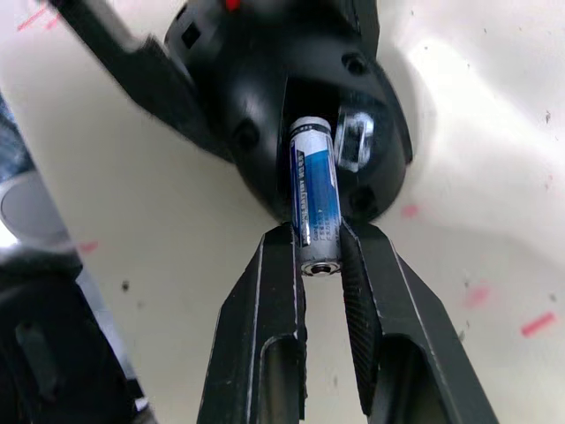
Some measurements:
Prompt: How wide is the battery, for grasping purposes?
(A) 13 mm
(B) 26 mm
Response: A

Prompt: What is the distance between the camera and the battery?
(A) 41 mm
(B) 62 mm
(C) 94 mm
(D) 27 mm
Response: C

